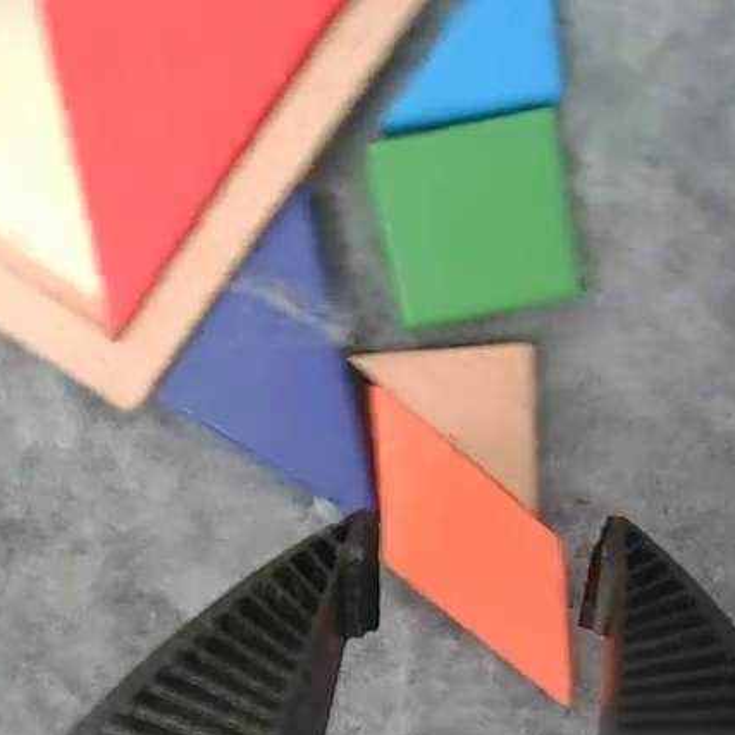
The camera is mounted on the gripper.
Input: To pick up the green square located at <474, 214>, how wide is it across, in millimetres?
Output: approximately 35 millimetres
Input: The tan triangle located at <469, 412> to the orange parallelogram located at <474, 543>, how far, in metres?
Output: approximately 0.03 metres
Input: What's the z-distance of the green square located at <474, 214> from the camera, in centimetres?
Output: approximately 15 centimetres
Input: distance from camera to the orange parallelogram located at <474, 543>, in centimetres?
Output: approximately 16 centimetres
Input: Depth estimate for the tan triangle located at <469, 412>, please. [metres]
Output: approximately 0.15 metres
